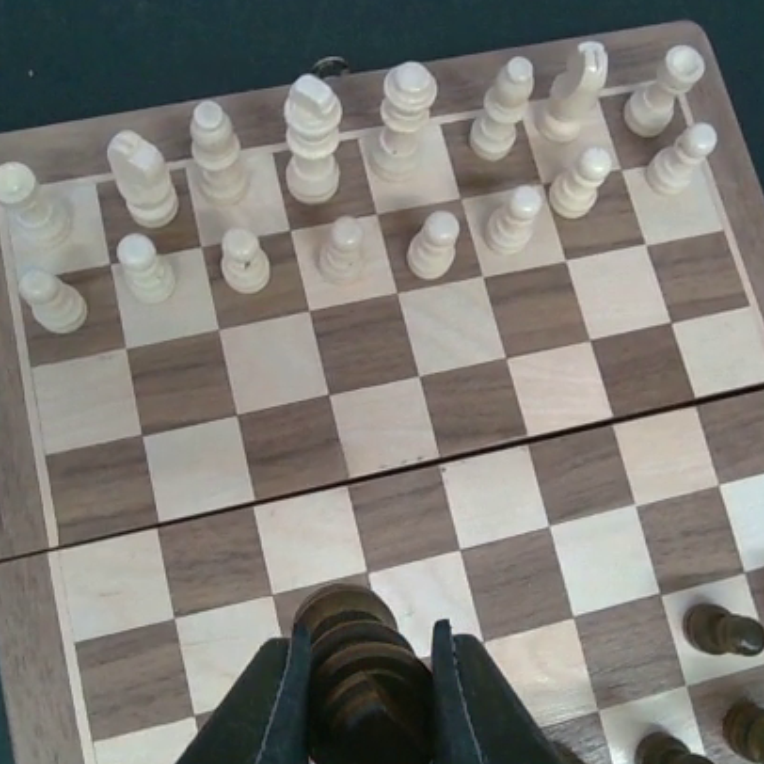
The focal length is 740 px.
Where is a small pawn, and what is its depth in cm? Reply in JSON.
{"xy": [670, 172], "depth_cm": 25.8}
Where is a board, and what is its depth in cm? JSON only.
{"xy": [213, 397], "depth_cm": 24.0}
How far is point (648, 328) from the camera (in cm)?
25.6
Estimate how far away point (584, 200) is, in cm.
25.4
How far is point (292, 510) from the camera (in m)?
0.236
